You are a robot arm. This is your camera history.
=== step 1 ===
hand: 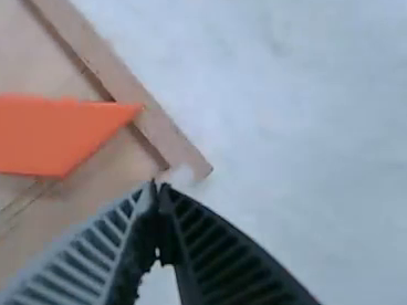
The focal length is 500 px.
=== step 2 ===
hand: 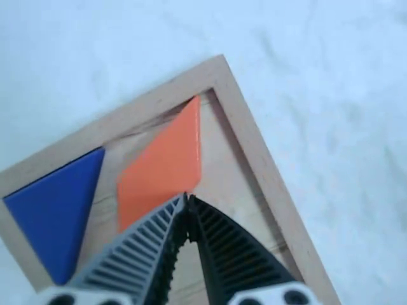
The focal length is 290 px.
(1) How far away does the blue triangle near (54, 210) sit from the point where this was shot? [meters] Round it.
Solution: 0.12
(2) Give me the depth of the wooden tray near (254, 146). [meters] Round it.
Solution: 0.11
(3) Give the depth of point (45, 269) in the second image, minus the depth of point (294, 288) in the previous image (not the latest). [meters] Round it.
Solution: 0.03
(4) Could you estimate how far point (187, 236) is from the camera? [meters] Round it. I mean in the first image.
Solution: 0.11
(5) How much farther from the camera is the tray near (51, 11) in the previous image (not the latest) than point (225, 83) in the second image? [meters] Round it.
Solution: 0.05
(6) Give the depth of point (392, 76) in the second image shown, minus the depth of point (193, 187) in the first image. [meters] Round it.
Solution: -0.06
